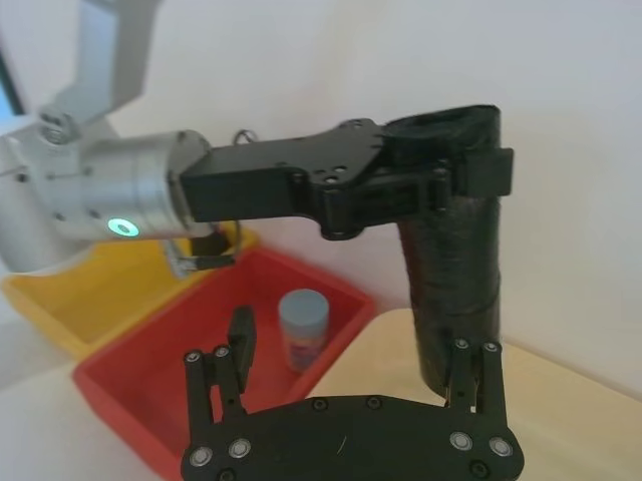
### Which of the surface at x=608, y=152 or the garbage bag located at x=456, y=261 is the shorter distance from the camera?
I'd say the garbage bag located at x=456, y=261.

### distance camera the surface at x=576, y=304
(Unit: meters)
The depth is 0.314m.

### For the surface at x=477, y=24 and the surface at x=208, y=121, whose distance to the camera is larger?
Farther: the surface at x=208, y=121

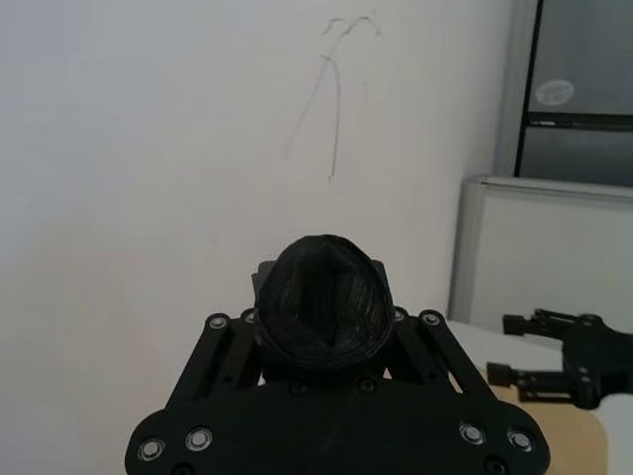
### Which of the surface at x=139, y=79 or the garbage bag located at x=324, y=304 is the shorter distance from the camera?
I'd say the garbage bag located at x=324, y=304.

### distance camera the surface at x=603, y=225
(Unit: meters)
The depth is 0.696m.

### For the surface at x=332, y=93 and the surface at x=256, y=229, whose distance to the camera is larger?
Farther: the surface at x=332, y=93

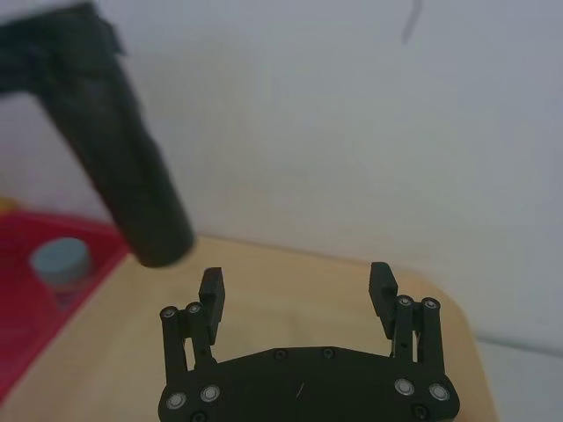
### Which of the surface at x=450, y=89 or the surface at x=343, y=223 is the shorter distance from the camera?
I'd say the surface at x=450, y=89.

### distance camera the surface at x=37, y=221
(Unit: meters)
The depth is 0.414m.

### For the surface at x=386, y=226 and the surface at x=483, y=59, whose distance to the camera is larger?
Farther: the surface at x=386, y=226

